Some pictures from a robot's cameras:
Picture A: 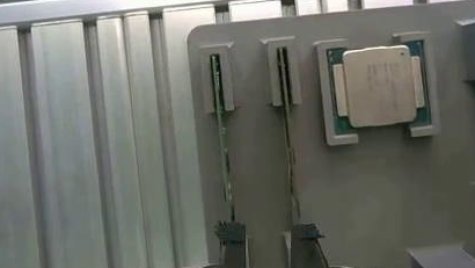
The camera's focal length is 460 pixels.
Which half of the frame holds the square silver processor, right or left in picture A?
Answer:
right
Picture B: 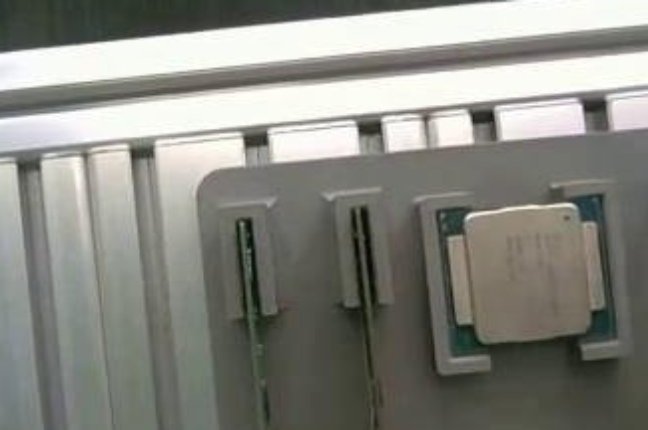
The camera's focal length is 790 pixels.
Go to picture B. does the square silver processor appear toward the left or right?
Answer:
right
